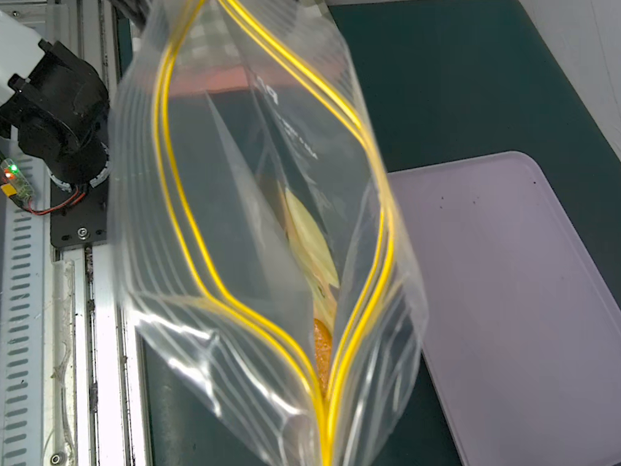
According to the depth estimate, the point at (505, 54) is 0.75m from the camera.
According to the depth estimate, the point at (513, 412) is 0.45m from the camera.
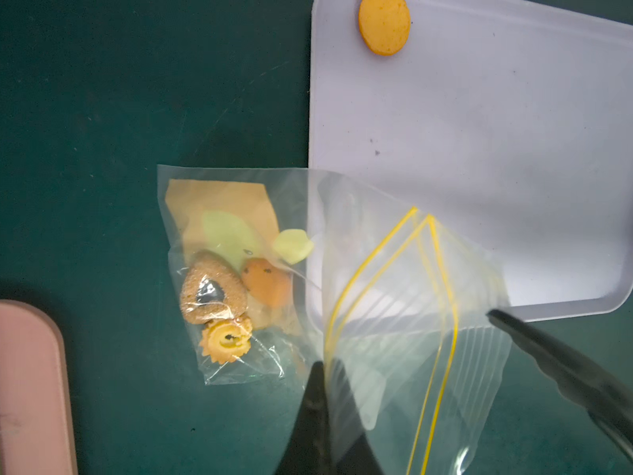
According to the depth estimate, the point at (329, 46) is 0.19m from the camera.
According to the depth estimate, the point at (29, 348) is 0.20m from the camera.
